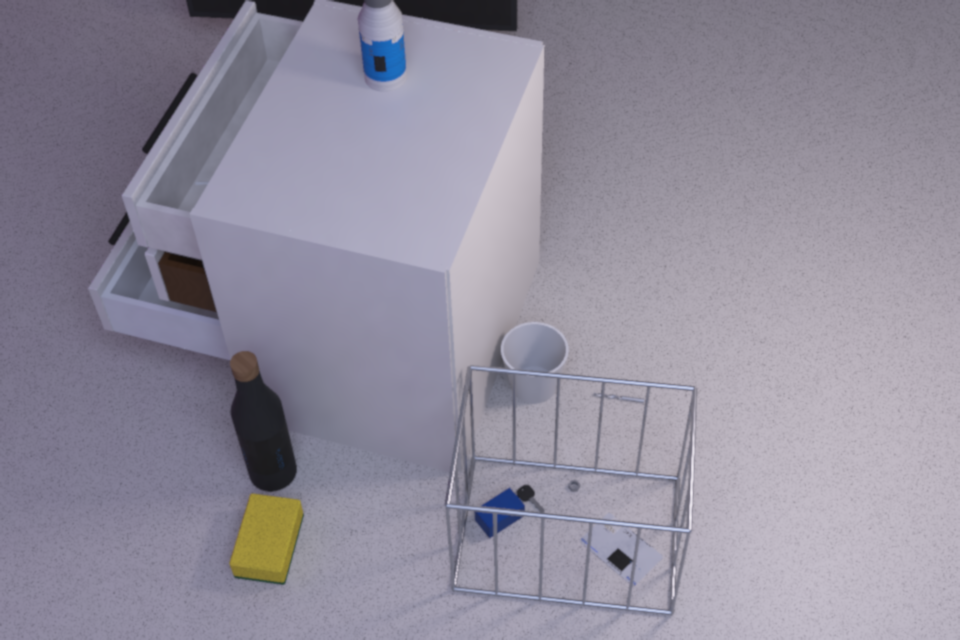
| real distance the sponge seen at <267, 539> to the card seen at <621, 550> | 0.42 metres |
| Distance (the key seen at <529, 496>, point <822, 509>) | 0.35 metres |
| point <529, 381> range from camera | 1.67 metres |
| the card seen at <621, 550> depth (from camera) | 1.60 metres |
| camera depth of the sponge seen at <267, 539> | 1.58 metres |
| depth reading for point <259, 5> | 2.06 metres |
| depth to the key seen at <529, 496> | 1.64 metres |
